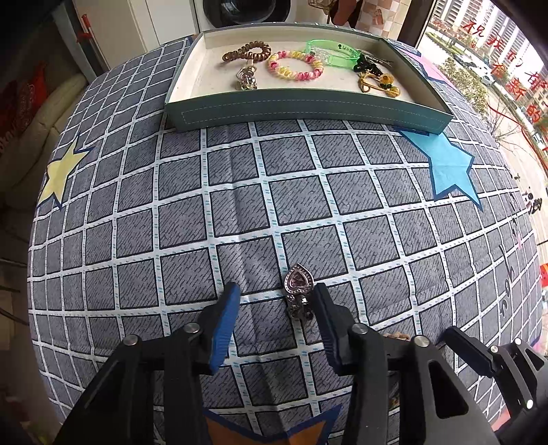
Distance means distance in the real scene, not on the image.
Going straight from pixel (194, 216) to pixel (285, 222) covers six centimetres.
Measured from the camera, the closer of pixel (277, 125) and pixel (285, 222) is pixel (285, 222).
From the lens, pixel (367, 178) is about fifteen centimetres away.
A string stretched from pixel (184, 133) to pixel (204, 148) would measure three centimetres.
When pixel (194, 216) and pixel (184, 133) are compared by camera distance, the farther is pixel (184, 133).
